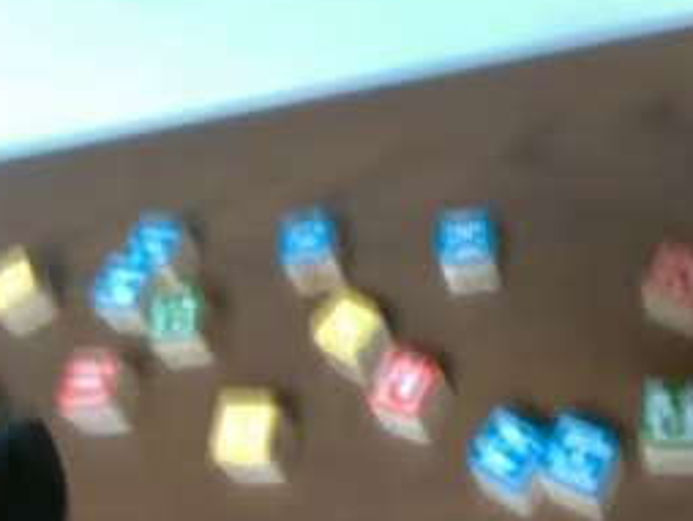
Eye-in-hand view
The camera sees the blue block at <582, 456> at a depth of 41.4 cm.
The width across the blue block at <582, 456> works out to 3.2 cm.
